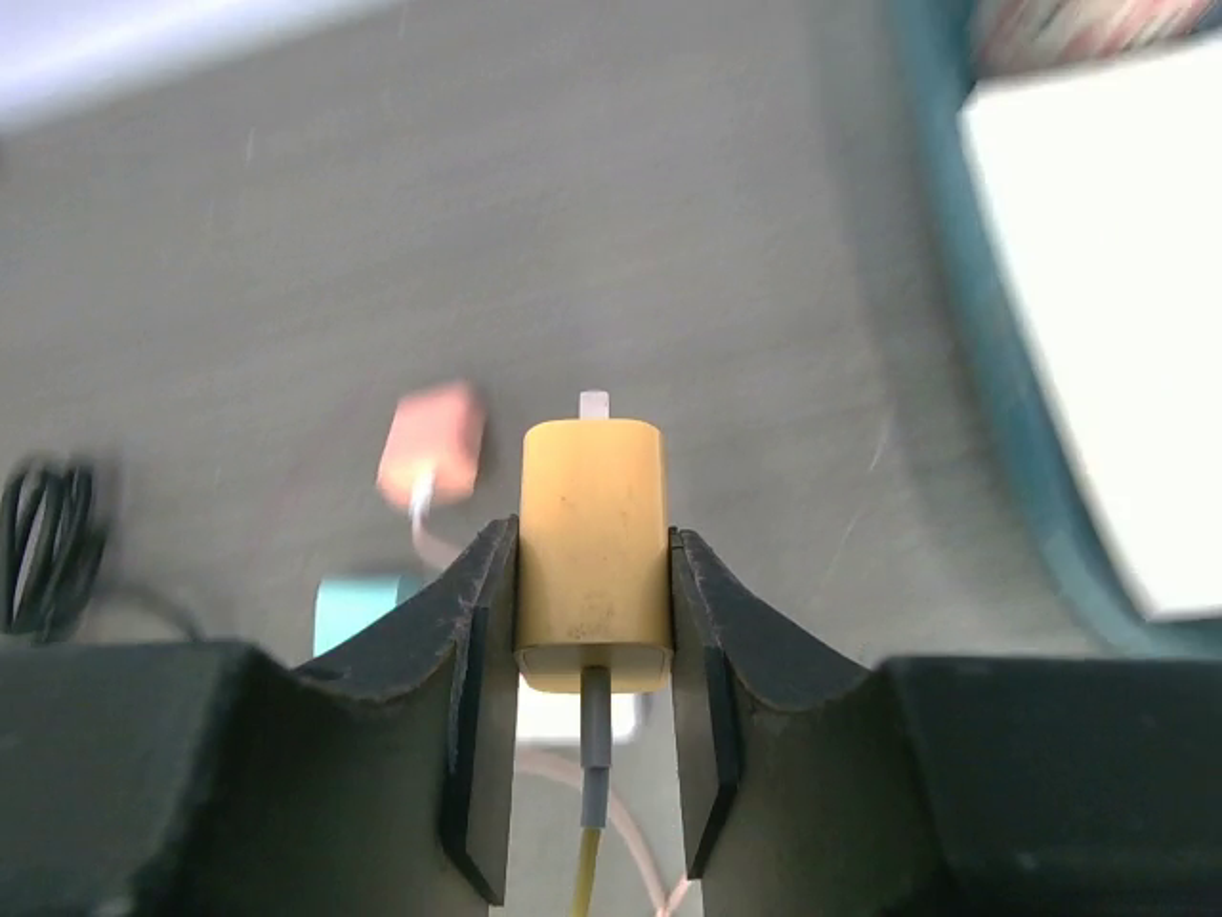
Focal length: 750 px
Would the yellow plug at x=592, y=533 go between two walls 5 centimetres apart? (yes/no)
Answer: yes
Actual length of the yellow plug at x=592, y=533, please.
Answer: 5.3 centimetres
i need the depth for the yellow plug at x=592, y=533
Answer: 12.7 centimetres
